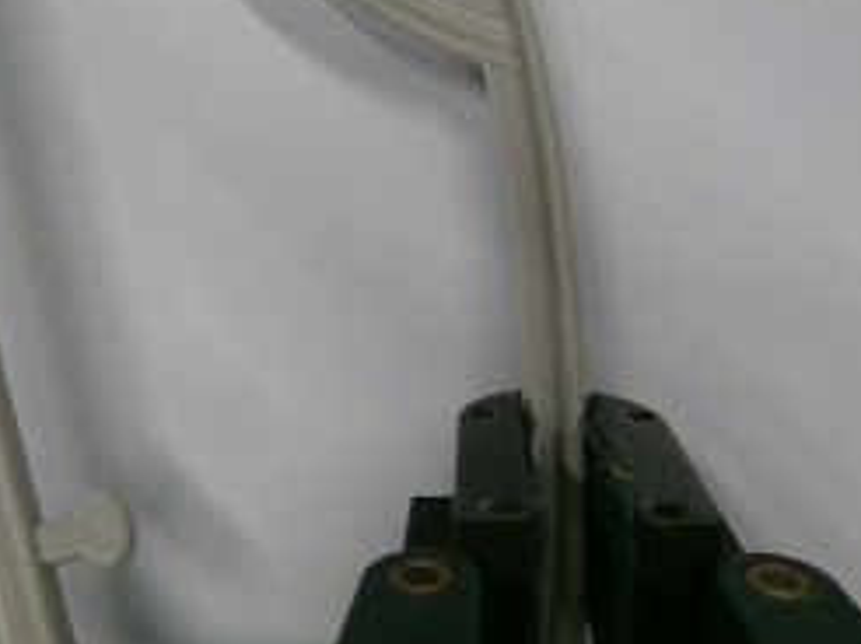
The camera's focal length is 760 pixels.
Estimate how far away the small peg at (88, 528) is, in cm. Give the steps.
Actual size ~ 1.1 cm
Endpoints: (36, 528), (134, 528)
Size in the image = 134 - 36 = 98 px
Depth = focal length * actual size / size in the image = 760 * 1.1 / 98 = 8.5 cm
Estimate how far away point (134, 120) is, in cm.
13.5
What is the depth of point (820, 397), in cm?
13.6
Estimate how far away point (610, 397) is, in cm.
10.8
